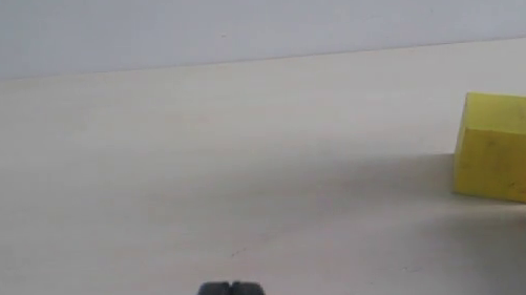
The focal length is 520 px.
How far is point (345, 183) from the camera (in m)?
0.435
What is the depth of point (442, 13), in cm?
62.6
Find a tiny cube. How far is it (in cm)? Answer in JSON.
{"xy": [508, 135], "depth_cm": 36.8}
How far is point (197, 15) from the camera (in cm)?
62.8
